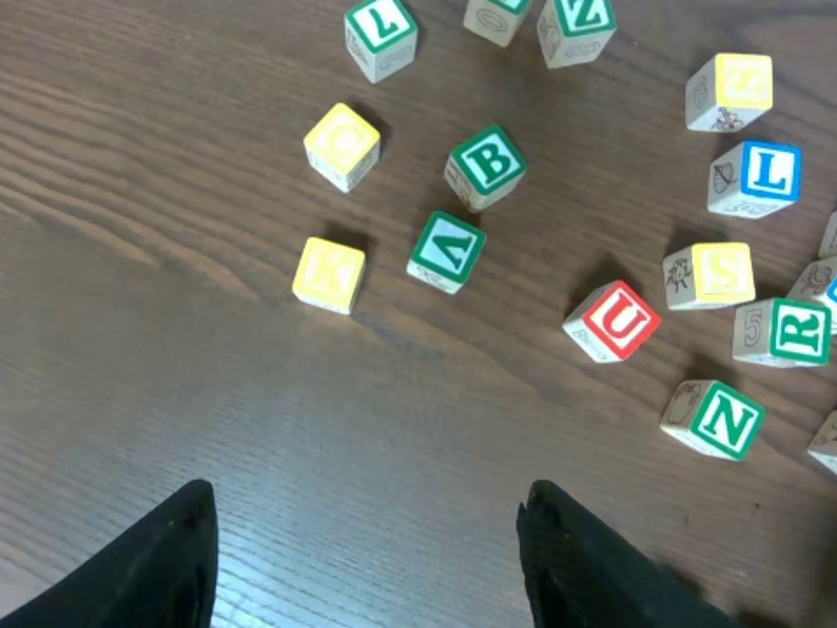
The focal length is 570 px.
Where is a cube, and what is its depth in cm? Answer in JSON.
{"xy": [712, 417], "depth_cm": 27.4}
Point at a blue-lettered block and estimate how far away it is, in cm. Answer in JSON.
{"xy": [757, 171], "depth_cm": 29.0}
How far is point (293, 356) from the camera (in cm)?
31.0
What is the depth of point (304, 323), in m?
0.313
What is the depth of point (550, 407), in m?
0.306
